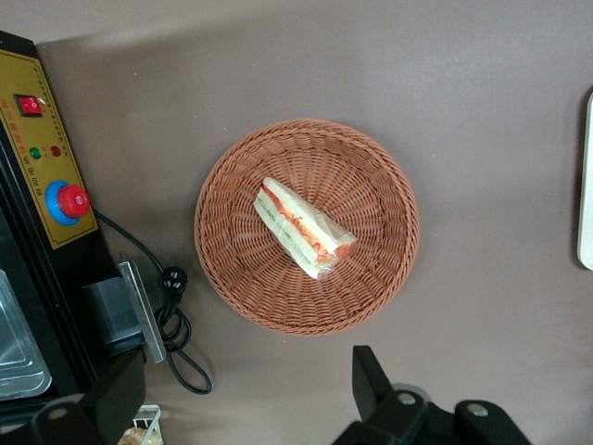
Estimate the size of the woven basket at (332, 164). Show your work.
Actual size ≈ 28.8 cm
Edge pixels: (195, 227), (418, 227)
Size in the image = 418 − 195 = 223 px
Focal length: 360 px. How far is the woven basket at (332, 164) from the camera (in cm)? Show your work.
Depth = focal length × actual size / size in the image = 360 × 28.8 / 223 = 46.5 cm
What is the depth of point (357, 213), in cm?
49.7
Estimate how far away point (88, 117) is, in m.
0.49
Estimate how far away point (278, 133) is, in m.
0.43
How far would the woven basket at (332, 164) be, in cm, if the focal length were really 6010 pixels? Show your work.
Depth = focal length × actual size / size in the image = 6010 × 28.8 / 223 = 776.2 cm
